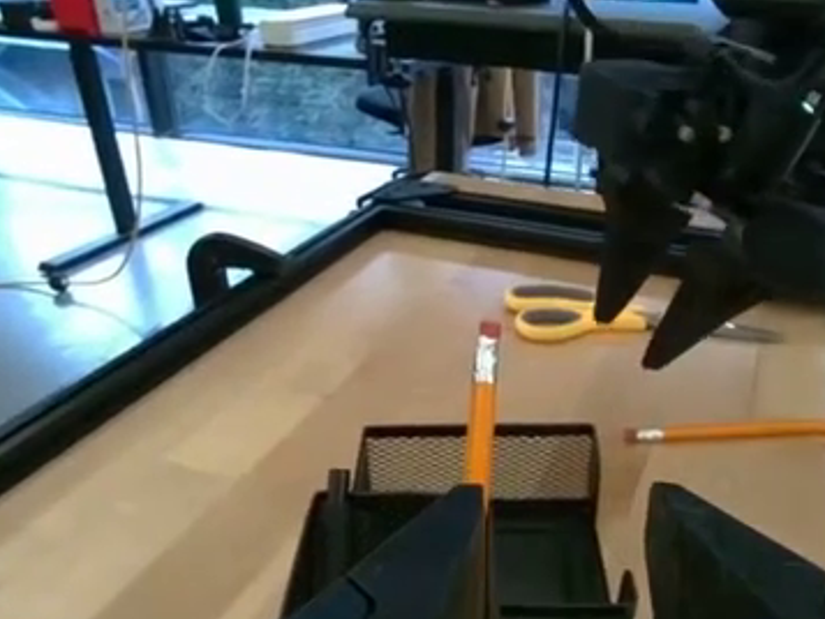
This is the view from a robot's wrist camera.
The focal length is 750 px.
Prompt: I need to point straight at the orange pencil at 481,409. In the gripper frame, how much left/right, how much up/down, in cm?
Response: Left: 1.4 cm, then down: 2.6 cm

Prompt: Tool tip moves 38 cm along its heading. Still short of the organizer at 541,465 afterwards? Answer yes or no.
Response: No

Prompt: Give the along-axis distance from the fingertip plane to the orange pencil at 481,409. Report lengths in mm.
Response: 113 mm

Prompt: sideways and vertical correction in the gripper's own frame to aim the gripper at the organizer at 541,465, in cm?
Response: Right: 1.2 cm, then down: 9.6 cm

